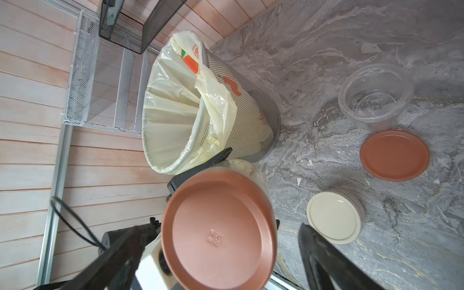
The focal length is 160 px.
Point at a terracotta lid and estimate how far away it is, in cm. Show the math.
Location: (218, 231)
Edge pixels: (161, 225), (276, 225)
Apparent size = 276 - 161 = 115 px
Real size ≈ 7.8 cm
Depth = focal length · real size / apparent size = 160 · 7.8 / 115 = 10.9 cm
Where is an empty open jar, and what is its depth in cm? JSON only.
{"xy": [376, 98], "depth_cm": 31.3}
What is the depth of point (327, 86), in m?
0.373
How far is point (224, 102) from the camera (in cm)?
22.3
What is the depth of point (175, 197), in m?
0.112
